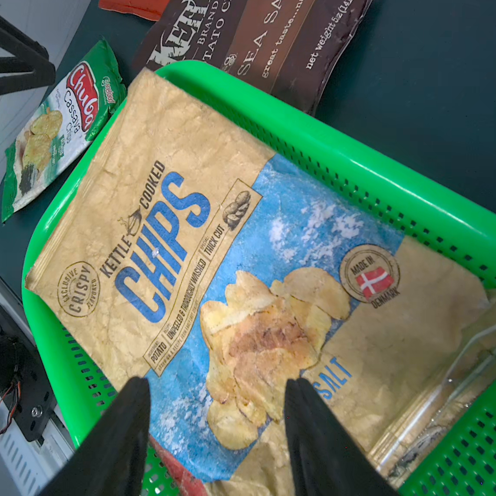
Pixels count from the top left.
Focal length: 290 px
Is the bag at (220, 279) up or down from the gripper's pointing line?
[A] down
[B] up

[A]

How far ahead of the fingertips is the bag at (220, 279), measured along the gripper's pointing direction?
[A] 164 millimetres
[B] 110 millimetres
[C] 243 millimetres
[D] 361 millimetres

[B]

